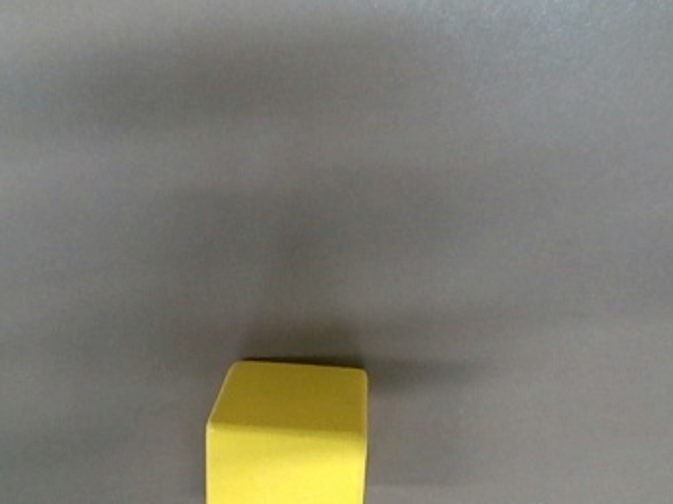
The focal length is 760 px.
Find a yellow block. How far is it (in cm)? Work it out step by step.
Pixel: (287, 424)
Endpoints: (207, 460), (363, 469)
Size in pixels = √((363 − 207)² + (469 − 460)²) = 156 px
Physical size ≈ 4.8 cm
Depth = focal length × physical size ÷ size in pixels = 760 × 4.8 ÷ 156 = 23.4 cm
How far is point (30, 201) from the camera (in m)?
0.26
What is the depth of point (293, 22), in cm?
24.3
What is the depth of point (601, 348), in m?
0.27
